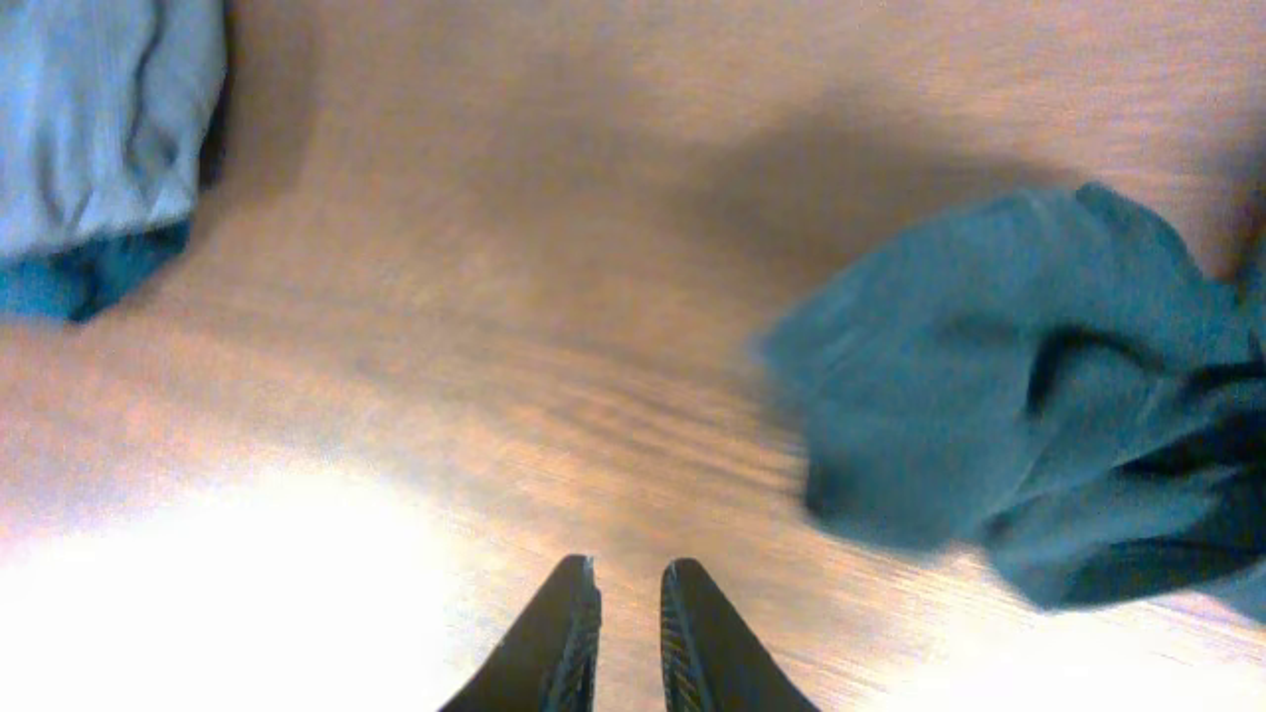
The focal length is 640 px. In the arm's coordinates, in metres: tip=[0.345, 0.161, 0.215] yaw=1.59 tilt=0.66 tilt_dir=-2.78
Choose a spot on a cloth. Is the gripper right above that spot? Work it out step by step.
Cloth: at (1017, 368)
Spot straight below the gripper: (747, 511)
Gap right in the picture ≈ 0.121 m
Gap up in the picture ≈ 0.064 m
Picture right, in the arm's axes = (cos(yaw), sin(yaw)) = (cos(1.59), sin(1.59)) = (-0.019, 1.000)
Picture up, in the arm's axes = (-sin(yaw), cos(yaw)) = (-1.000, -0.019)
Move = gap right * picture right + gap up * picture up = 0.121 * (-0.019, 1.000) + 0.064 * (-1.000, -0.019) = (-0.066, 0.120) m
New position = tip + move = (0.345, 0.161) + (-0.066, 0.120) = (0.279, 0.281) m
Length of the move = sqrt((-0.066)^2 + 0.120^2) = 0.137 m
Lined up (within 0.02 m)? 0.137 >= 0.02, so no
